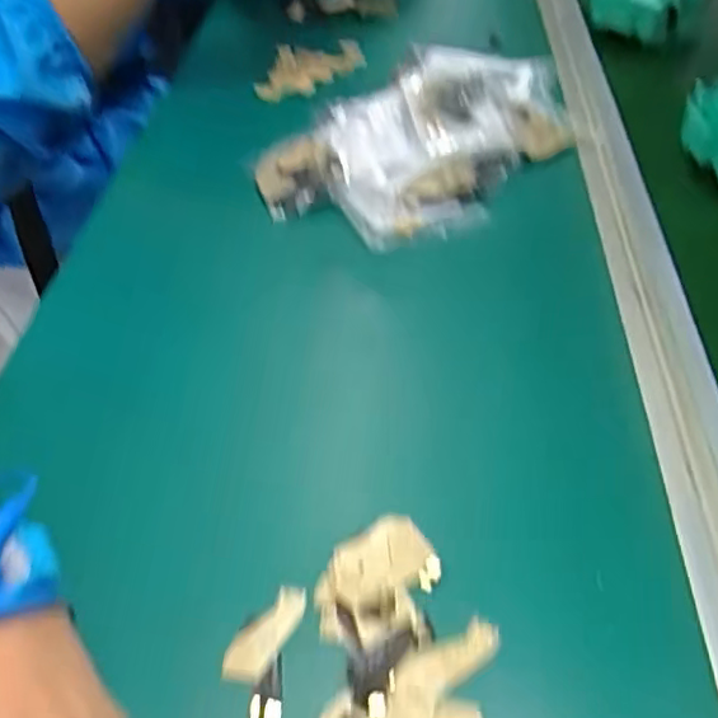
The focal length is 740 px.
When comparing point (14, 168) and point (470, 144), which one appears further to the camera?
point (14, 168)

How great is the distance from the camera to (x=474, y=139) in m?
0.471

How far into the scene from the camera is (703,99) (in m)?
0.468

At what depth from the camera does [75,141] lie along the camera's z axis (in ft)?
2.326

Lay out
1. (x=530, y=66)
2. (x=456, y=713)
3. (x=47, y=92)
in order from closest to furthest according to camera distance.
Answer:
(x=456, y=713) < (x=47, y=92) < (x=530, y=66)

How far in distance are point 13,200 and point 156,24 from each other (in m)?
0.420

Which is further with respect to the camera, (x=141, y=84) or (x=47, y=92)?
(x=141, y=84)

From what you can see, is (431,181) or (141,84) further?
(141,84)

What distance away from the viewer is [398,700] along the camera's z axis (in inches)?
9.59

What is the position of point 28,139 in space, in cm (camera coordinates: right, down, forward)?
(-24.2, -16.1, 53.6)

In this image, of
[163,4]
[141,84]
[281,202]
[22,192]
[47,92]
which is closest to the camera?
[281,202]

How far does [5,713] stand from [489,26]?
712mm

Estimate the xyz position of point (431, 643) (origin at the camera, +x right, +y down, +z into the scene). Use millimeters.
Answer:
(26, 101, 259)

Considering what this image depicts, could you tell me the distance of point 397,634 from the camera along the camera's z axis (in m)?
0.262

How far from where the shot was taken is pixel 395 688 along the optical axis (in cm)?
24.6

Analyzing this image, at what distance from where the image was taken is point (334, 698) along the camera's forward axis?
246mm

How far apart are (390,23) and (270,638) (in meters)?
0.608

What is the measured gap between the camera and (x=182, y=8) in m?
0.908

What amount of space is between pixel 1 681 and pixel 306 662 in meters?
0.104

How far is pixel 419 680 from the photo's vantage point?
0.810 ft

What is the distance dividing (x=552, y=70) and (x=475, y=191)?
0.168 m

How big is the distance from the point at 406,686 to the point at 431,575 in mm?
45

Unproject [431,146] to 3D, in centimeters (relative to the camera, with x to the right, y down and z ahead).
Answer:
(4.5, -13.1, 45.8)
